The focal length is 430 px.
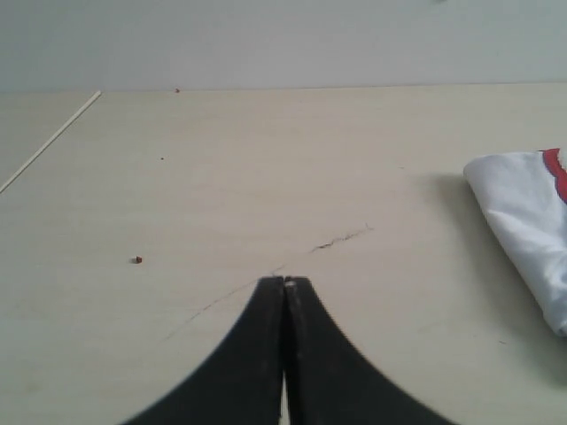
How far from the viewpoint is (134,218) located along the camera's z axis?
0.428 m

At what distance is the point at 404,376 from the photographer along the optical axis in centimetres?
27.8

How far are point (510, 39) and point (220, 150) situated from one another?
0.423 metres

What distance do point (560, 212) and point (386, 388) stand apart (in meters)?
0.368

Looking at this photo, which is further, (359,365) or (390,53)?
(390,53)

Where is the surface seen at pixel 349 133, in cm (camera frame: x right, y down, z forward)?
(8.4, -7.4, 54.4)

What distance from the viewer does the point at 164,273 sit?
1.200 ft

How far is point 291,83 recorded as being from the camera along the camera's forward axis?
66.2 centimetres

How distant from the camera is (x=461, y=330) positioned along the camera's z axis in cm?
30.3

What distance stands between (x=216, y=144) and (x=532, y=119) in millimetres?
390

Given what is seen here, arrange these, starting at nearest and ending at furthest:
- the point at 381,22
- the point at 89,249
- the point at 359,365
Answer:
the point at 359,365 → the point at 89,249 → the point at 381,22

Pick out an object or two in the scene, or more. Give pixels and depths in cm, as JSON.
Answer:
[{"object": "T-shirt", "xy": [523, 222], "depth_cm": 36.4}]

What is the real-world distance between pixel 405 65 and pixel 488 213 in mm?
322

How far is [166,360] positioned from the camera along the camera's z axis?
0.979ft

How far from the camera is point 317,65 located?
2.105ft

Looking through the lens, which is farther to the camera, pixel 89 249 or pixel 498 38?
pixel 498 38

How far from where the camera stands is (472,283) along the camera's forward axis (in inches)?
13.25

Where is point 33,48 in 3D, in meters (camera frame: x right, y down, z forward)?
(-0.369, -0.214, 0.653)
